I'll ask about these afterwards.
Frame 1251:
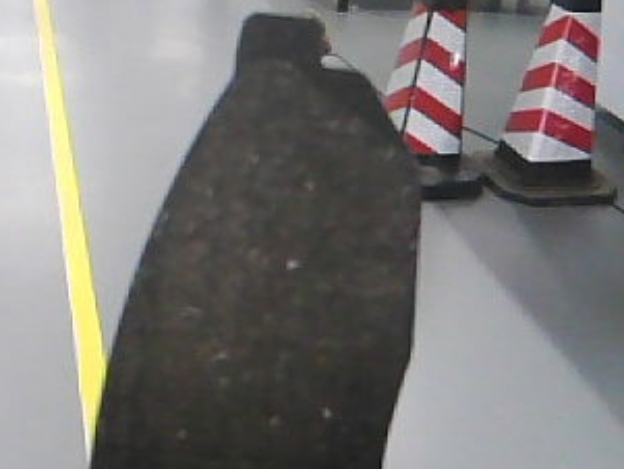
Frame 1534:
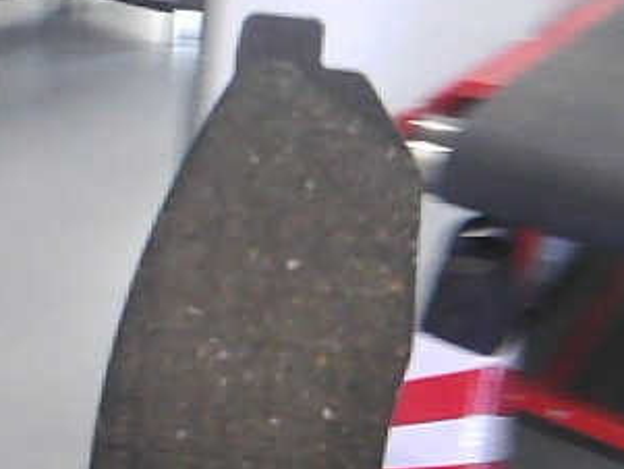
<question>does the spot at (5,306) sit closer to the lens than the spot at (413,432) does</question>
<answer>no</answer>
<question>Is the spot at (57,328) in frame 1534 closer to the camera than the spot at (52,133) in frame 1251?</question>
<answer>yes</answer>
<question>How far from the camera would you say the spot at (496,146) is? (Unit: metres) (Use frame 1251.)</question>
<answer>3.14</answer>
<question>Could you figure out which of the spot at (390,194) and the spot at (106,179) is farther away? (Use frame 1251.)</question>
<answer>spot at (106,179)</answer>
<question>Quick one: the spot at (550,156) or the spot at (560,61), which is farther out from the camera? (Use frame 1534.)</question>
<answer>spot at (560,61)</answer>
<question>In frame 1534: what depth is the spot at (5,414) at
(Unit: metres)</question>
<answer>1.80</answer>
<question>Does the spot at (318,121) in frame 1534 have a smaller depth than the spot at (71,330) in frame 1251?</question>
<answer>yes</answer>
